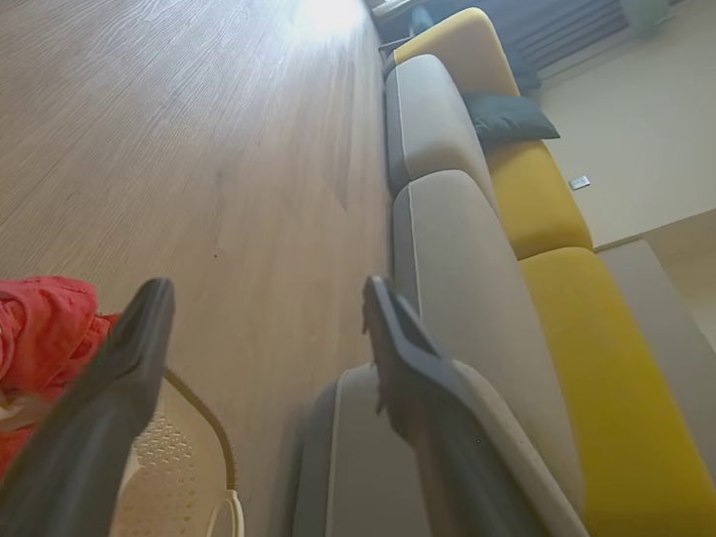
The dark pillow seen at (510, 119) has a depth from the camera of 267.0 cm.
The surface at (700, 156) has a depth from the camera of 254.4 cm.
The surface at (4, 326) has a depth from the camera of 31.9 cm.
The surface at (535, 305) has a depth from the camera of 194.9 cm.
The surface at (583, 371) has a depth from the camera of 170.2 cm.
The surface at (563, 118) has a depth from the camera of 320.3 cm.
